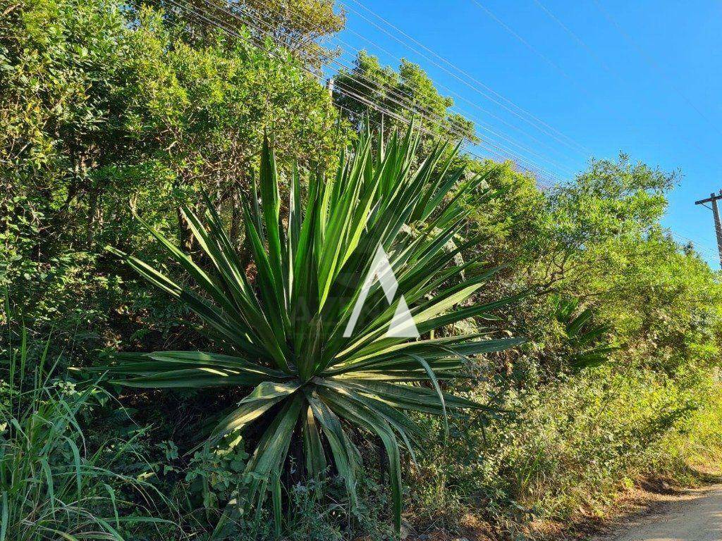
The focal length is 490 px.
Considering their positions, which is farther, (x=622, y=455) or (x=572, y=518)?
(x=622, y=455)

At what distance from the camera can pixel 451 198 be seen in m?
6.42

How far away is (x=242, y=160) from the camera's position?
4496 mm

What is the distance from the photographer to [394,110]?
1523 centimetres

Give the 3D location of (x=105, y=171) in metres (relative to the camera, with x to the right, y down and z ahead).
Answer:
(-2.01, -0.78, 3.86)

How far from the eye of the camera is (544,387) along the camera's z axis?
564 centimetres

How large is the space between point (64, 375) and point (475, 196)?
5.21 metres

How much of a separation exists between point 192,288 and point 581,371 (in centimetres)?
496

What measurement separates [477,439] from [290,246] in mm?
2223

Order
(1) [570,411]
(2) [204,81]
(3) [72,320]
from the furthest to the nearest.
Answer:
(1) [570,411], (2) [204,81], (3) [72,320]

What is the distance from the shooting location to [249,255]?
4.51m

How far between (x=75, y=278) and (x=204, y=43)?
26.9ft

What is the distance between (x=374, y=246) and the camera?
3236mm

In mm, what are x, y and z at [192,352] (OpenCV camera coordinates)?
(-1010, 493, 2945)

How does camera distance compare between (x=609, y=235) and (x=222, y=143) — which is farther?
(x=609, y=235)

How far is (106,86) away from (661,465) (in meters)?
7.57

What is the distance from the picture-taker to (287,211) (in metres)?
4.99

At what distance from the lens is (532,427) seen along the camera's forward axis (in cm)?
460

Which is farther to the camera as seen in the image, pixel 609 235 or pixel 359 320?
pixel 609 235

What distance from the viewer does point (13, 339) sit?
348 cm

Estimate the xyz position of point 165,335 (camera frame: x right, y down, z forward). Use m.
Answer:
(-1.55, 0.52, 3.88)

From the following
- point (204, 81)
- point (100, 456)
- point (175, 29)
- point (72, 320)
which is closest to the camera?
point (100, 456)

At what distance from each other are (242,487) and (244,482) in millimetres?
95
